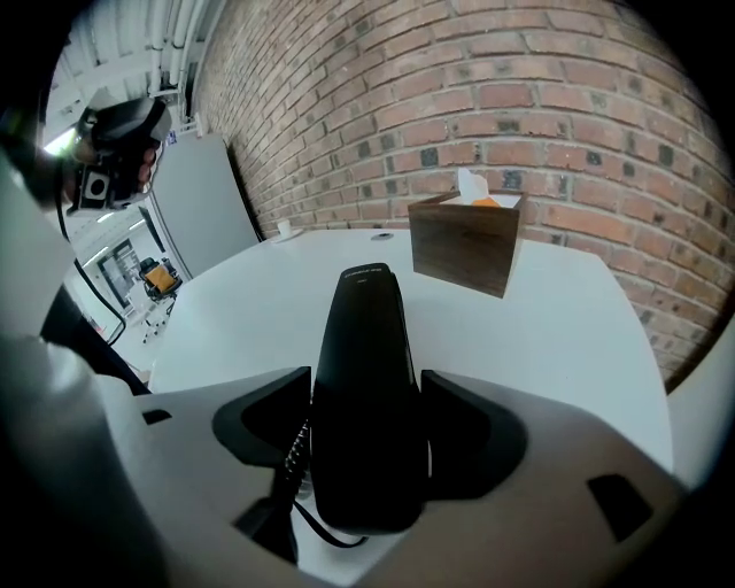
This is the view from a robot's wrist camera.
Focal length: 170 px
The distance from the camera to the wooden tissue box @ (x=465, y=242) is 17 cm.
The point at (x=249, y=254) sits 68 cm from the camera.
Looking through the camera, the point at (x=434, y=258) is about 22 cm away.
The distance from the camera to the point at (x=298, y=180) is 63 cm.
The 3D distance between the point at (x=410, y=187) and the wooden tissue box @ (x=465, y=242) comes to 31 cm.
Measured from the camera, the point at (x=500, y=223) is 14 cm away.
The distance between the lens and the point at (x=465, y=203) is 18 cm.
